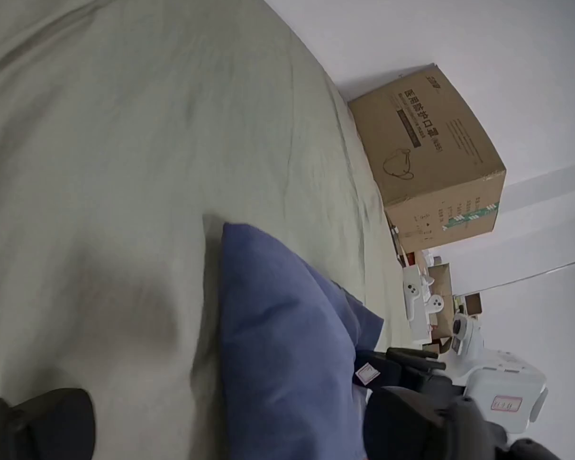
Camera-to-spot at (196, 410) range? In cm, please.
Around 11.0cm
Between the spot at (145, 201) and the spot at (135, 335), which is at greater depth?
The spot at (145, 201)
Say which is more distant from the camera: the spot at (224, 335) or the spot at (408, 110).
The spot at (408, 110)
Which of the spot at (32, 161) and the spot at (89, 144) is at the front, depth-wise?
The spot at (32, 161)
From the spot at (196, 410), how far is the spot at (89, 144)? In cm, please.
Around 14.8cm
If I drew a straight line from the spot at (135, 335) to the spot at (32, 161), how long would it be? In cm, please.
Around 9.3cm
